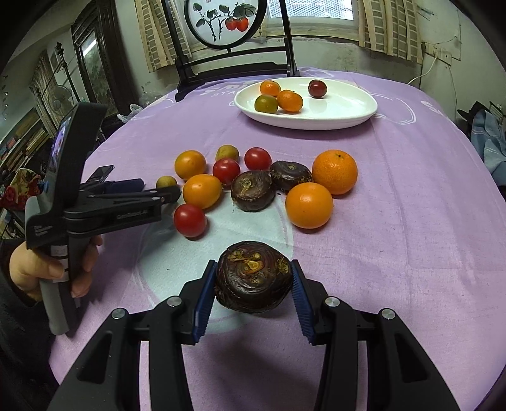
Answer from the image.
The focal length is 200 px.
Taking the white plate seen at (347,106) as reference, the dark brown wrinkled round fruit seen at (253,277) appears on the left side in the photo.
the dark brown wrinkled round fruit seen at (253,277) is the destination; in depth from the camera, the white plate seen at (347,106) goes closer
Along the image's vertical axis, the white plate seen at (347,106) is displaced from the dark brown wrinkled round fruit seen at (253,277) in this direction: up.
